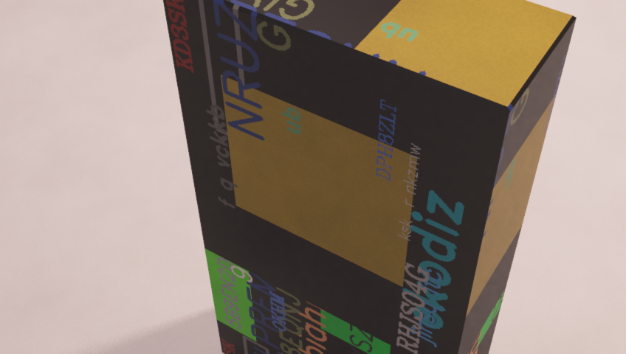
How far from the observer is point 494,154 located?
17.8 cm

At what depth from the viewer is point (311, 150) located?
212mm

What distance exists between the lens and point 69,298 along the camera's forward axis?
0.343 meters

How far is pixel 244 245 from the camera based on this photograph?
0.858ft

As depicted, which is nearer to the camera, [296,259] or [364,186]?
[364,186]

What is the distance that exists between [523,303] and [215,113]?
0.568 ft

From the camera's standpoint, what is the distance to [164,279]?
0.349 metres

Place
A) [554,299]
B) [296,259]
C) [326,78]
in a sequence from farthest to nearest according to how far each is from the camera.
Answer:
[554,299], [296,259], [326,78]

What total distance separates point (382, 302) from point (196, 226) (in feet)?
0.487

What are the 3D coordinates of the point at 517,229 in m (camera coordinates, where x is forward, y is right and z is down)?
(0.238, 0.058, 0.015)

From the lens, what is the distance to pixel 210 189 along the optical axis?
0.826ft

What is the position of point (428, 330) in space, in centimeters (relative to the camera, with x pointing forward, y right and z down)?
(23.4, 3.2, 4.3)

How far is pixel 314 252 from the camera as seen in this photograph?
24.2 centimetres

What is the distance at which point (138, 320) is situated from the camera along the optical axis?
1.100 ft

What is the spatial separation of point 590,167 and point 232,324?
190 millimetres

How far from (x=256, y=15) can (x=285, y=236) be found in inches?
3.00

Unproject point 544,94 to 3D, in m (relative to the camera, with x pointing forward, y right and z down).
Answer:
(0.193, 0.053, -0.019)

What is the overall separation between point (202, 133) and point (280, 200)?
2.9cm

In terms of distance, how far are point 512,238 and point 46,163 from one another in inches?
9.58

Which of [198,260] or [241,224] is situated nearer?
[241,224]

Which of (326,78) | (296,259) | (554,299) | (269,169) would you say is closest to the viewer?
(326,78)

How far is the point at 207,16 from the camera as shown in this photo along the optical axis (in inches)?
7.92
